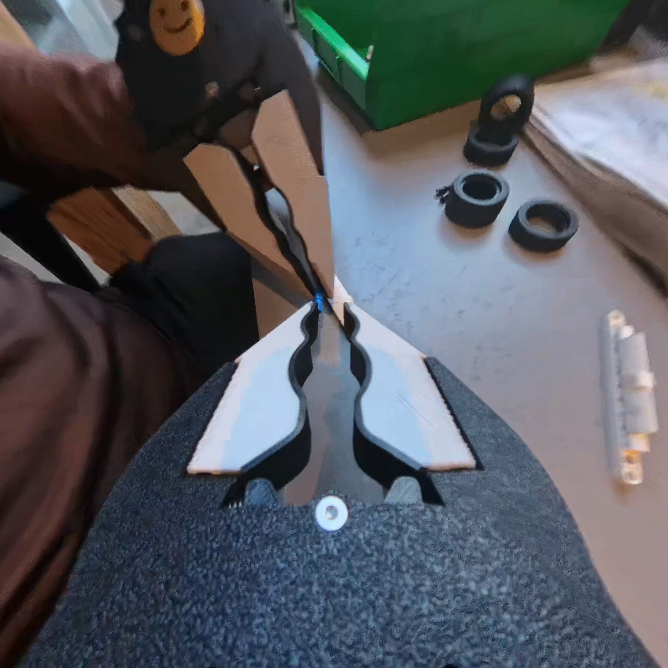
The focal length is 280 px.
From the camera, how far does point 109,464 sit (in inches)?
7.67

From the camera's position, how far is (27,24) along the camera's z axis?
2481mm

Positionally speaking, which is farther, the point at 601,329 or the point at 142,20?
the point at 601,329

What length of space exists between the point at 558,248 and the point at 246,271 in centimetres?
31.6

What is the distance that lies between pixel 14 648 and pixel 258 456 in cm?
23.7

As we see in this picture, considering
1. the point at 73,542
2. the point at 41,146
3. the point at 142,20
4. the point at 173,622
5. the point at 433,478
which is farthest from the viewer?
the point at 41,146

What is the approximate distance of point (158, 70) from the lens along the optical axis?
0.133 meters

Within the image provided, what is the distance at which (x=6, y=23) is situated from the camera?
0.484 m

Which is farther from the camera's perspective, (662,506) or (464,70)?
(464,70)

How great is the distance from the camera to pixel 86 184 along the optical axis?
306 millimetres

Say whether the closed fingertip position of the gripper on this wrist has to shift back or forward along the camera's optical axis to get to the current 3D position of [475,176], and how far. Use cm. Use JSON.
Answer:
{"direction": "forward", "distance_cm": 7.5}

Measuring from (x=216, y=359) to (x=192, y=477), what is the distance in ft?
0.854

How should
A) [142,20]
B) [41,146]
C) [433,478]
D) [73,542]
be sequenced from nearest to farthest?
[433,478] → [142,20] → [73,542] → [41,146]

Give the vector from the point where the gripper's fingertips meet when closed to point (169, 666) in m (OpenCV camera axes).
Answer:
(-0.021, 0.057, -0.117)

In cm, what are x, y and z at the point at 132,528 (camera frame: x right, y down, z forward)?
(-3.8, 3.7, 5.3)

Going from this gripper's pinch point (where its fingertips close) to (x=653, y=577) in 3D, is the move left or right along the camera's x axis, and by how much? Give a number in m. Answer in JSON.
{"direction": "right", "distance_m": 0.151}

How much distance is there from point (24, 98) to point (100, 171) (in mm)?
61

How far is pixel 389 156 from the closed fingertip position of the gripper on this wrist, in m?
0.214

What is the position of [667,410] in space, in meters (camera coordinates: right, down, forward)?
(0.192, 0.044, 0.161)

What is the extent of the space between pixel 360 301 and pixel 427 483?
0.521 feet

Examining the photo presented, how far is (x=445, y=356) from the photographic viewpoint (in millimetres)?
186

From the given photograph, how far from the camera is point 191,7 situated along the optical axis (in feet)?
0.409

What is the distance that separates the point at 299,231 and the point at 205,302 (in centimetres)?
23.0

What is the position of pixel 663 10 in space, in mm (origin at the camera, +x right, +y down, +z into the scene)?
(372, -365, 316)

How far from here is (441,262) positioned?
0.219 meters

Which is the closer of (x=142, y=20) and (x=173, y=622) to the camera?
(x=173, y=622)

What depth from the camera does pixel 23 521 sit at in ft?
0.510
